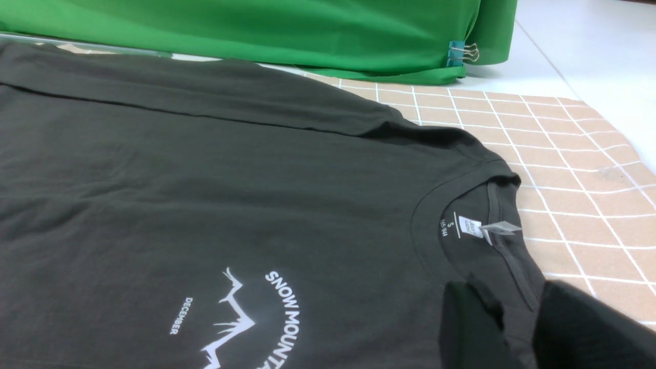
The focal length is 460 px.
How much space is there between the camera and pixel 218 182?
0.40 m

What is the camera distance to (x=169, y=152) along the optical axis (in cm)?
43.8

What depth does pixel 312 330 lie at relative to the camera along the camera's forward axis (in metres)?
0.28

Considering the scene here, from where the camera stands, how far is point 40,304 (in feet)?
0.95

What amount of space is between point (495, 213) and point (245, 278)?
0.673 feet

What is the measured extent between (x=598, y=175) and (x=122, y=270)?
413 mm

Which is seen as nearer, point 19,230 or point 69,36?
point 19,230

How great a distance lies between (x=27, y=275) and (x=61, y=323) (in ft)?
0.18

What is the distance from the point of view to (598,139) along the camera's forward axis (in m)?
0.49

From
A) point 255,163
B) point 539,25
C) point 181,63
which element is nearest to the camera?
point 255,163

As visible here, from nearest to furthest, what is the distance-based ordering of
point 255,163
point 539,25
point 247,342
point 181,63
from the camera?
point 247,342 < point 255,163 < point 181,63 < point 539,25

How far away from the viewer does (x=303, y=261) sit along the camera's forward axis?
1.084 feet

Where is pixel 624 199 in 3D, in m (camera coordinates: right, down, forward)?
(0.250, 0.006, 0.407)

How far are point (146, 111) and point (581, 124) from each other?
1.554 ft

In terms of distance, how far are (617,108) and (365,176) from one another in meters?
0.35

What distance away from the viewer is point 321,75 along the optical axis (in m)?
0.58

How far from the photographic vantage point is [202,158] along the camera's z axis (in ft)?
1.42

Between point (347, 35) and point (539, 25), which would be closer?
point (347, 35)

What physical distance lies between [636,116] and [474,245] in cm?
34.0

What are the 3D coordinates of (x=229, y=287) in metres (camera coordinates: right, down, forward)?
(-0.071, 0.063, 0.309)

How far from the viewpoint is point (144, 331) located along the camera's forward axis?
0.28m

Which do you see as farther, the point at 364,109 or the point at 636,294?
the point at 364,109

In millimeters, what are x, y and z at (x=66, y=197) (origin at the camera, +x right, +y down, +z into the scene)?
(-216, 4, 373)
